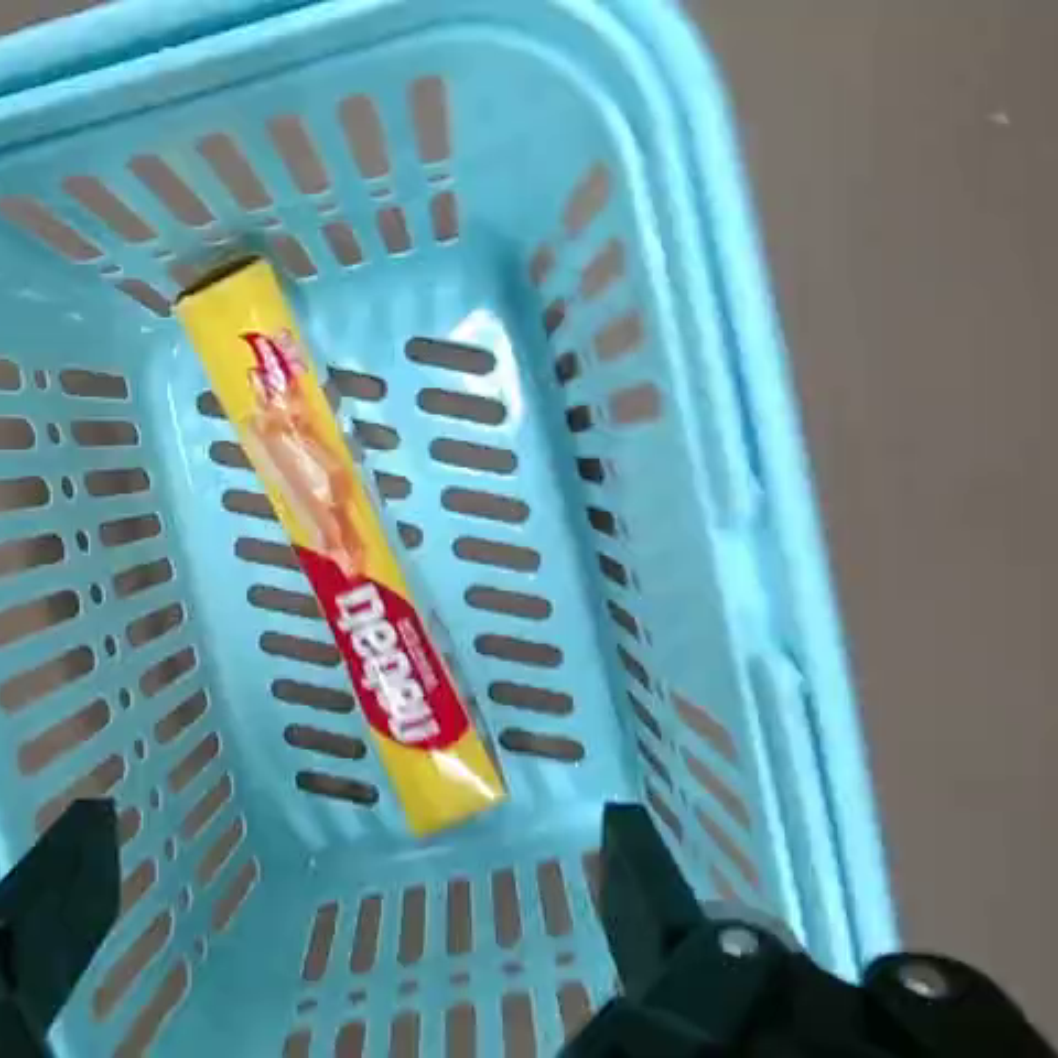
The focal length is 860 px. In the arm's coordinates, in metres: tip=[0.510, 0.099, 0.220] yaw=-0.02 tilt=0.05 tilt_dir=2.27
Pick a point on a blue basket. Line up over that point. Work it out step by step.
Blue basket: pixel (770, 554)
Going straight down, the gripper lands at: (403, 661)
Offset right in the image: about 0.090 m
Offset up in the image: about 0.044 m
Image right, in the arm's axes = (cos(yaw), sin(yaw)) = (cos(-0.02), sin(-0.02)) = (1.000, -0.020)
Image up, in the arm's axes = (-sin(yaw), cos(yaw)) = (0.020, 1.000)
Move = offset right * image right + offset up * image up = 0.090 * (1.000, -0.020) + 0.044 * (0.020, 1.000) = (0.091, 0.042) m
Goal = tip + move = (0.510, 0.099) + (0.091, 0.042) = (0.601, 0.141) m
Distance to move = sqrt(0.091^2 + 0.042^2) = 0.100 m
Lined up to begin with (within 0.02 m)? 0.100 >= 0.02, so no
